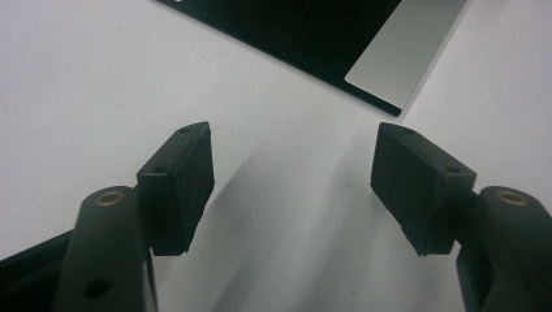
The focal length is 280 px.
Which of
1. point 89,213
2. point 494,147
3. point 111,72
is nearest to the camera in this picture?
point 89,213

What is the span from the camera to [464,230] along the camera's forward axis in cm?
7.0

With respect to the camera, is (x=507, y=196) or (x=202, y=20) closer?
(x=507, y=196)

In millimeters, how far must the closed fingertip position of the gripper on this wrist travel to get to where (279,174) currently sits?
15

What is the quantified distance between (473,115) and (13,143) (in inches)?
8.09

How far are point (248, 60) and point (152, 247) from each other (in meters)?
0.102

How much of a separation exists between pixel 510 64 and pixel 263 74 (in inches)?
4.80

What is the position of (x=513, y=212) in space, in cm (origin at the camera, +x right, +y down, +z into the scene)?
(5.2, 1.2, 6.2)

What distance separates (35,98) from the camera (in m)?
0.136

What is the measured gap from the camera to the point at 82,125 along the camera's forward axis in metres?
0.129

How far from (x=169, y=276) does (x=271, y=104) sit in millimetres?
82

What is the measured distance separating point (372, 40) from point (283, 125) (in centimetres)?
7.0

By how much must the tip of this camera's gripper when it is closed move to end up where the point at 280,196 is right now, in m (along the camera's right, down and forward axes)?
(-0.003, 0.021, 0.003)

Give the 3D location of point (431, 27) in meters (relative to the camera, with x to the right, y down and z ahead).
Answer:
(0.084, -0.069, 0.151)

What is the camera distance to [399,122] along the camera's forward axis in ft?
0.409

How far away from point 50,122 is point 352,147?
0.452 ft

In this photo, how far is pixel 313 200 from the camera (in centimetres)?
10.9

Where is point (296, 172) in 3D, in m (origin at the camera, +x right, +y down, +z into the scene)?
(0.008, 0.007, 0.115)

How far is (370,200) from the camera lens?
10.9 centimetres

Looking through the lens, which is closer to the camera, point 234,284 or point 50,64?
point 234,284

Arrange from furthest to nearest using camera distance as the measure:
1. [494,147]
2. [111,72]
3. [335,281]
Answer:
[111,72]
[494,147]
[335,281]

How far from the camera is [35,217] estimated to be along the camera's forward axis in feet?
0.358

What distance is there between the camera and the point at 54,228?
107 millimetres

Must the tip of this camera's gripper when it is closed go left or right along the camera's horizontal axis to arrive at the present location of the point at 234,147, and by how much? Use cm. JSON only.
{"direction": "left", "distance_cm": 2.2}

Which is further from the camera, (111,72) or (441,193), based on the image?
(111,72)

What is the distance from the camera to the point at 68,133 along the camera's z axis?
127mm

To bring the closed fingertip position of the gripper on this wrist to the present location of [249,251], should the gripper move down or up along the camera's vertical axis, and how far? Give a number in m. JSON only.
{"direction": "down", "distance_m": 0.039}
